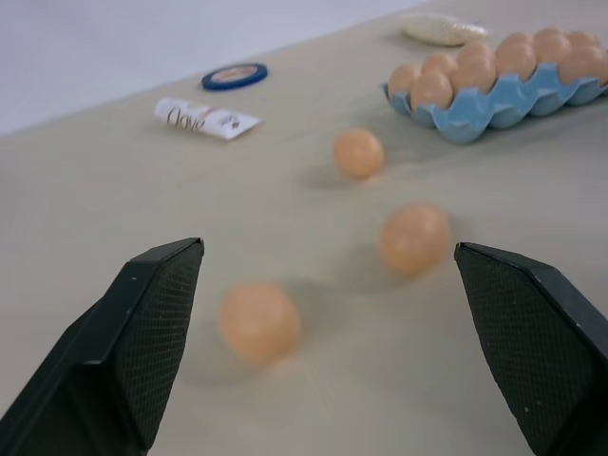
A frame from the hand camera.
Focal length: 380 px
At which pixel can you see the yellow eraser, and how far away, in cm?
No yellow eraser in view, so I can't say.
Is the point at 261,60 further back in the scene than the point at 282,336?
yes
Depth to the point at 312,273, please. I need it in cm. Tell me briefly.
Seen from the camera, the point at 312,273 lies at a depth of 23.3 cm.
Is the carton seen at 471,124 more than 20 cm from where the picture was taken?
yes
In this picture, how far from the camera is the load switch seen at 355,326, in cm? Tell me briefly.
I can't tell, because I don't see any load switch.
